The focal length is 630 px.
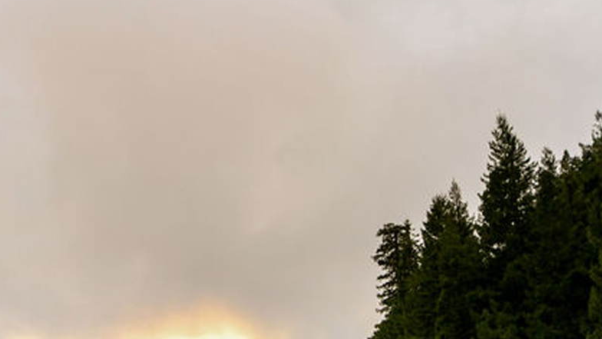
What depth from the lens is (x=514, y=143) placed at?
40021mm

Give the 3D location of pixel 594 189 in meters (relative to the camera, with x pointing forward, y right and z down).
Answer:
(38.49, 15.31, 1.47)

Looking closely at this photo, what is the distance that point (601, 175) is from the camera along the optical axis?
37444 millimetres

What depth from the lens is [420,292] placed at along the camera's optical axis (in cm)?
4138

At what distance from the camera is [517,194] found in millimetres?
39009

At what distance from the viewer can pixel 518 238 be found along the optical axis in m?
38.2

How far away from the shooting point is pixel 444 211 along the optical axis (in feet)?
151

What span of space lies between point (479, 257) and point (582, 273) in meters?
5.35

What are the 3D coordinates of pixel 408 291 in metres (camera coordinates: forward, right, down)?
(42.50, 6.63, 8.12)

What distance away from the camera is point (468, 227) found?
42.8 metres

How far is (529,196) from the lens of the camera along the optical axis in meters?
38.9

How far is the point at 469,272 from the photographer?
38.9 m

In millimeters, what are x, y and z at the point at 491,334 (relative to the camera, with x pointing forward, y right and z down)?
(34658, 9530, 8793)
